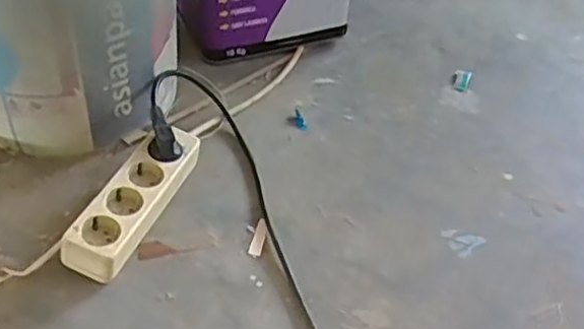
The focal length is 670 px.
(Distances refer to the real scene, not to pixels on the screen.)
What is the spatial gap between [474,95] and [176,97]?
41.7cm

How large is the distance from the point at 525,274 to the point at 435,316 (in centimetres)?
12.2

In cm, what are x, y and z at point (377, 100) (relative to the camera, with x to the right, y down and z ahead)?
(11.9, -9.0, 93.5)

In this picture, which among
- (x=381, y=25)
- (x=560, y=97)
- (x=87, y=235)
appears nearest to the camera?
(x=87, y=235)

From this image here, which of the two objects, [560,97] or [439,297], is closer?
[439,297]

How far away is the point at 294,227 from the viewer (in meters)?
0.744

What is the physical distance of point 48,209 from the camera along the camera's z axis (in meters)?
0.743

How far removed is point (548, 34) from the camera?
3.495ft

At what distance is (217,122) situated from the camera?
2.853 ft

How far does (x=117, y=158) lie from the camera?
807mm

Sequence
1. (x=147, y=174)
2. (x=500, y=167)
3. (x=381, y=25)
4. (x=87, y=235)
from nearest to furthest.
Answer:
(x=87, y=235) < (x=147, y=174) < (x=500, y=167) < (x=381, y=25)

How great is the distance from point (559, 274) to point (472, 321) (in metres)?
0.124

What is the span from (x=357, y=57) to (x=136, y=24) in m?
0.390

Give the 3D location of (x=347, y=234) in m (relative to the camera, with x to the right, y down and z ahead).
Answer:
(0.061, 0.076, 0.741)

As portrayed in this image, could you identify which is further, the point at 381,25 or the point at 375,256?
the point at 381,25

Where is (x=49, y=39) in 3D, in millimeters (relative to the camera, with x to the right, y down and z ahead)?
(-246, -127, 688)

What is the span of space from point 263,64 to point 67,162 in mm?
315

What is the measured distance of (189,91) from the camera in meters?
0.879

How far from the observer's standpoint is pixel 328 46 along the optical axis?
3.379ft

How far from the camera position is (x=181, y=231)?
28.83 inches

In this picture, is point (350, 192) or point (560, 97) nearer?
point (350, 192)

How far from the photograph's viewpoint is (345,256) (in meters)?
0.717

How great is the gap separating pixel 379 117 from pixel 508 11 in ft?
1.181
